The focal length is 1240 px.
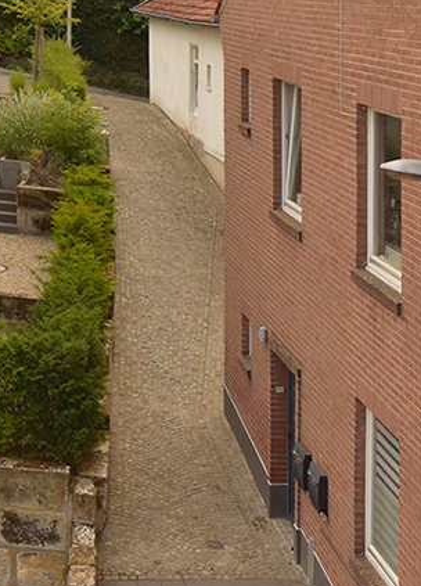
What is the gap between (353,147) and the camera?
11.6 metres

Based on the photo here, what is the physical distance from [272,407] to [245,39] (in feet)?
16.0

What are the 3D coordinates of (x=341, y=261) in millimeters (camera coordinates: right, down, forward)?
(1275, -308, 12087)

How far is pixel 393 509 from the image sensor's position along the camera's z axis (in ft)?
35.6

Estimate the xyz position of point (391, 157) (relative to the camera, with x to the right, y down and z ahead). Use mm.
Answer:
(1603, -1201, 11053)

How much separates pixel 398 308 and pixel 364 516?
2491mm

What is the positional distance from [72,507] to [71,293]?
3.04 meters

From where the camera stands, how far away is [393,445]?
10.9m

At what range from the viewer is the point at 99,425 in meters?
14.3

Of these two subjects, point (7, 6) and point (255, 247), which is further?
point (7, 6)

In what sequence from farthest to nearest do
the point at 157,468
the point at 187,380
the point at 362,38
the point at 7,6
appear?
1. the point at 7,6
2. the point at 187,380
3. the point at 157,468
4. the point at 362,38

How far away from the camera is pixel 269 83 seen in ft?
50.2

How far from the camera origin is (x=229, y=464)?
1669cm

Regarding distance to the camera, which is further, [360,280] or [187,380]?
[187,380]

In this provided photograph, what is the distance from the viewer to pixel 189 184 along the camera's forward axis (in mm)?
28255

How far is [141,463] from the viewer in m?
16.2

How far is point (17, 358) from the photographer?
506 inches

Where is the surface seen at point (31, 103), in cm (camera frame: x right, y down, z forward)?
(-334, -353, 2321)

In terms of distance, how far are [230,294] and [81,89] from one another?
418 inches

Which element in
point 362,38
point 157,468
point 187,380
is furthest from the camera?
point 187,380

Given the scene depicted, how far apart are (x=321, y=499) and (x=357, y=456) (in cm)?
117

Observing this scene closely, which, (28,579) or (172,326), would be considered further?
(172,326)

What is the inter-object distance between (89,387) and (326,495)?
8.89 ft
